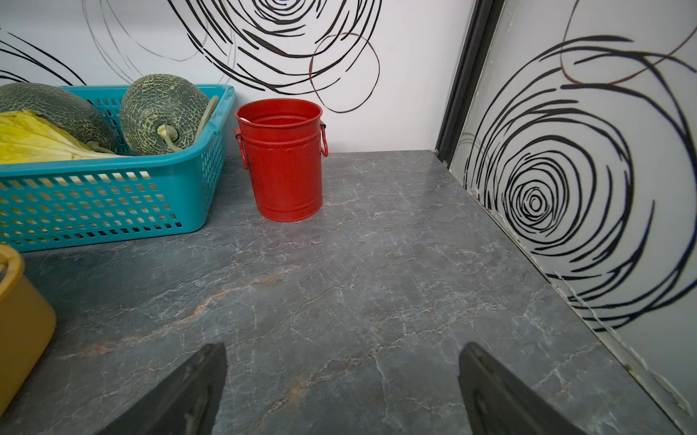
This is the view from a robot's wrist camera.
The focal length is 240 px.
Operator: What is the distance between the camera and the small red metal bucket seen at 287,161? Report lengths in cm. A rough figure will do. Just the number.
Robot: 27
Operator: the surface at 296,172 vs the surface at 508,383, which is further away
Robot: surface at 296,172
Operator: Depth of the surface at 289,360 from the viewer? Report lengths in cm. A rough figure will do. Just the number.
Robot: 19
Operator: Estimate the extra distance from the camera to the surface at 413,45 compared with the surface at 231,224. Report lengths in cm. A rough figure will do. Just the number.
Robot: 11
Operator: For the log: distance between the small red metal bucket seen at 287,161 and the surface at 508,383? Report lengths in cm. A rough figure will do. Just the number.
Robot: 24
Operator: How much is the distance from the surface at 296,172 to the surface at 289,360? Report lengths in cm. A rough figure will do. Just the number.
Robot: 18
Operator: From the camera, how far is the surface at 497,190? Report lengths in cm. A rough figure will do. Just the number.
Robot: 40
